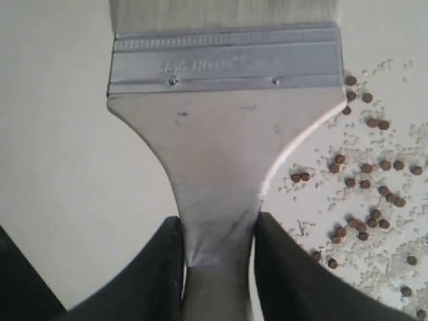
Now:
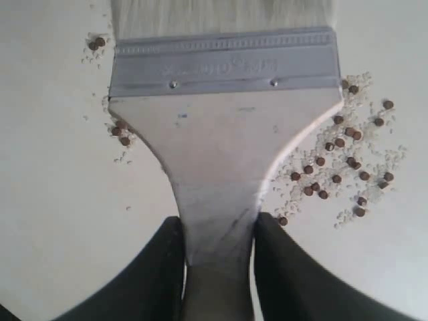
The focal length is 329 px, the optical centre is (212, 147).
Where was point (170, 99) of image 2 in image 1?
moved
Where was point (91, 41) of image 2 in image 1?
[295, 173]
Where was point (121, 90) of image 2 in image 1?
moved
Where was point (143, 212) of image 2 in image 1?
out of view
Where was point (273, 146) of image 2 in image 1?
moved
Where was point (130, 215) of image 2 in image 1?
out of view
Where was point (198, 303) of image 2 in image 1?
moved
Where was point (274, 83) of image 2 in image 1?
moved
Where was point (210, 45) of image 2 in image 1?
moved
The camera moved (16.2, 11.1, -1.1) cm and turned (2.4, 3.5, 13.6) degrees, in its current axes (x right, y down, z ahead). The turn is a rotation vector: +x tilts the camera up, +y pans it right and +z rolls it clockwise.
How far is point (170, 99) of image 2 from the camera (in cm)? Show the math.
Same point in image 1: it moved, so can't triangulate
Estimated depth: about 10.2 cm
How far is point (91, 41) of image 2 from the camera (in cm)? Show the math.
Same point in image 1: (295, 173)
Lens distortion: small
Corrected for the turn = (295, 173) rotated by (-2.4, -3.5, -13.6) degrees = (280, 169)
Disparity in x = 280 - 91 = 189 px
Pixels from centre = 280 - 212 = 68 px
Depth = (focal length * move right - pixels from centre * move ahead) / disparity = (329 * 16.2 - 68 * (-1.1)) / 189 = (5329.8 - (-74.8)) / 189 = 5404.6 / 189 = 28.6 cm
